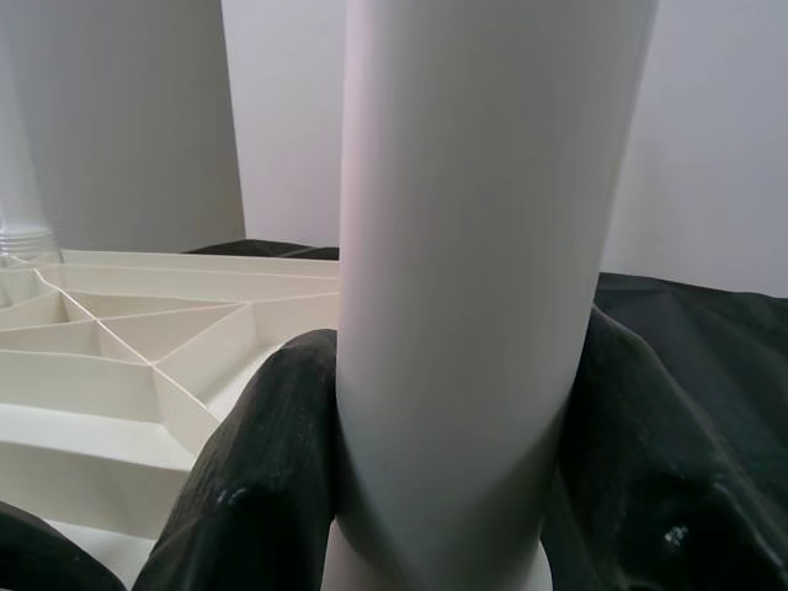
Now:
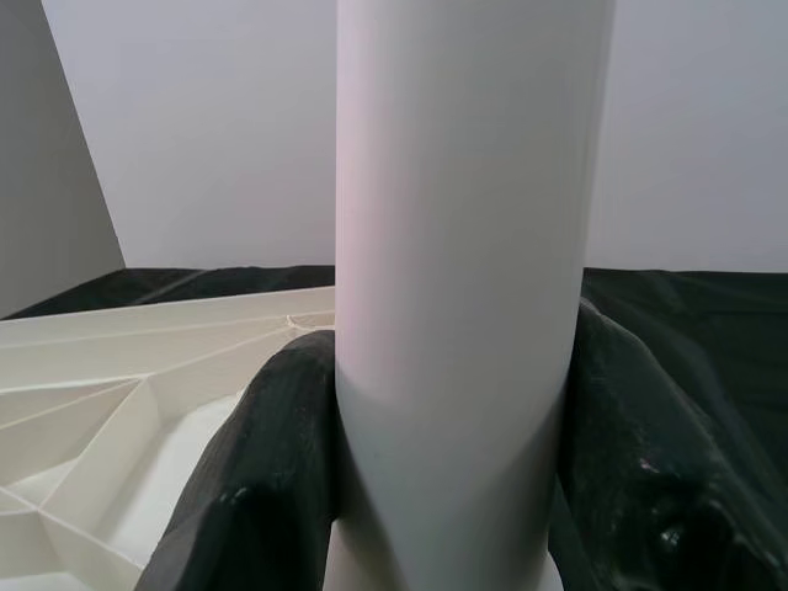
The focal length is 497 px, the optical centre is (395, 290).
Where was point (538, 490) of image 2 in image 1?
on the gripper
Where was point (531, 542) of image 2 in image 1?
on the gripper
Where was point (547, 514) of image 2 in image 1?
on the gripper
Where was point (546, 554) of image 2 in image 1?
on the gripper
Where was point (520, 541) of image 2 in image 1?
on the gripper
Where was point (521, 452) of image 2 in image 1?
on the gripper
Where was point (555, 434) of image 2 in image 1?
on the gripper
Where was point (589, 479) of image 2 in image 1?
on the gripper
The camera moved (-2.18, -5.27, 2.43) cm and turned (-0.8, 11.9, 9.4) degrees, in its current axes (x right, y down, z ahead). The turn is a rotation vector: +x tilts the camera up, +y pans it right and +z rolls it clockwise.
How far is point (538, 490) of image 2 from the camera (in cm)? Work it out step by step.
Match in image 1: it moves with the camera, so can't triangulate
Depth: about 7.3 cm
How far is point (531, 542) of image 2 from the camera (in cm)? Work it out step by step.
Match in image 1: it moves with the camera, so can't triangulate
Depth: about 7.6 cm
